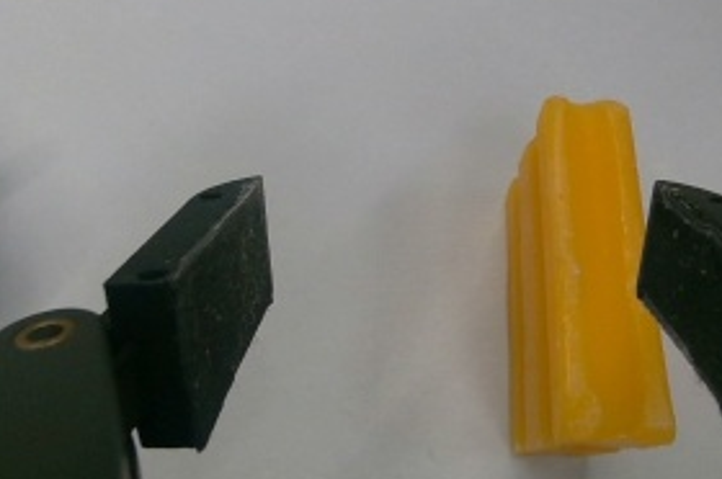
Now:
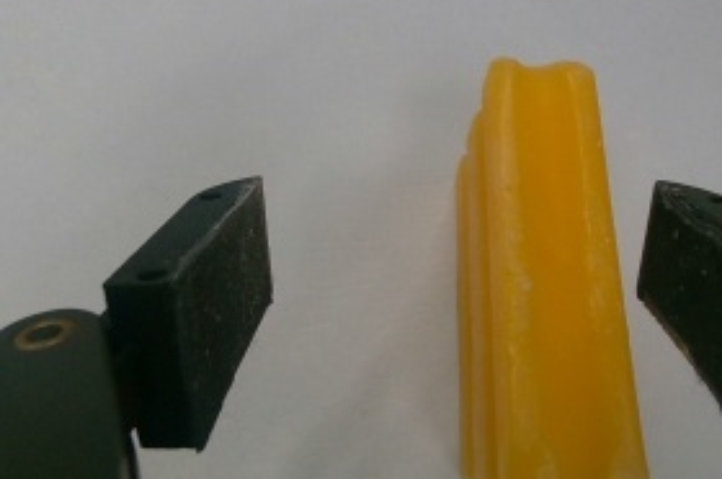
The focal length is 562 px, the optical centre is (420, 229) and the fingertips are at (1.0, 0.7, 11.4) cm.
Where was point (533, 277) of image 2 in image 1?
[581, 265]
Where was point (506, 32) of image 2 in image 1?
[552, 79]
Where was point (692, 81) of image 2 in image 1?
[712, 121]
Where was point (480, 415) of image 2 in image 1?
[534, 383]
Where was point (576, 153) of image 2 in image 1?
[615, 171]
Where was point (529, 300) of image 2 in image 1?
[579, 281]
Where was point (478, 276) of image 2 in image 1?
[531, 272]
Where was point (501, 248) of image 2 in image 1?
[555, 242]
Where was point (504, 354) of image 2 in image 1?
[558, 323]
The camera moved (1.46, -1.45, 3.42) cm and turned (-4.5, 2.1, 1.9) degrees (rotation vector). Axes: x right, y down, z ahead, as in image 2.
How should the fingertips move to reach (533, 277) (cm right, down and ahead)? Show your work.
In image 1: (581, 265)
Lens distortion: small
Without the rotation = (581, 265) rotated by (4.5, -2.1, -1.9) degrees = (559, 216)
Parallax in y = 216 − 277 = -61 px
Pixels from centre = 216 − 229 = -13 px
Depth = (focal length × move down − pixels from centre × move ahead) ÷ parallax = (562 × (-1.45) − (-13) × 3.42) ÷ (-61) = (-814.9 − (-44.46)) ÷ (-61) = -770.44 ÷ (-61) = 12.6 cm
Right of the camera = (x − centre x) × depth ÷ focal length = (533 − 420) × 12.6 ÷ 562 = 2.5 cm
Down from the camera = (y − centre y) × depth ÷ focal length = (277 − 229) × 12.6 ÷ 562 = 1.1 cm
Offset = (right, down, depth) − fingertips = (2.5, 1.1, 12.6) − (1.0, 0.7, 11.4) = (1.5, 0.4, 1.2) cm
Would closing now pinch that exact spot? maybe
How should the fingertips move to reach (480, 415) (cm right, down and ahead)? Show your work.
In image 1: (534, 383)
Lens distortion: small
Without the rotation = (534, 383) rotated by (4.5, -2.1, -1.9) degrees = (515, 332)
Parallax in y = 332 − 415 = -83 px
Pixels from centre = 332 − 229 = 103 px
Depth = (focal length × move down − pixels from centre × move ahead) ÷ parallax = (562 × (-1.45) − 103 × 3.42) ÷ (-83) = (-814.9 − 352.26) ÷ (-83) = -1167.16 ÷ (-83) = 14.1 cm
Right of the camera = (x − centre x) × depth ÷ focal length = (480 − 420) × 14.1 ÷ 562 = 1.5 cm
Down from the camera = (y − centre y) × depth ÷ focal length = (415 − 229) × 14.1 ÷ 562 = 4.7 cm
Offset = (right, down, depth) − fingertips = (1.5, 4.7, 14.1) − (1.0, 0.7, 11.4) = (0.5, 4.0, 2.7) cm
Would closing now pinch that exact spot? no
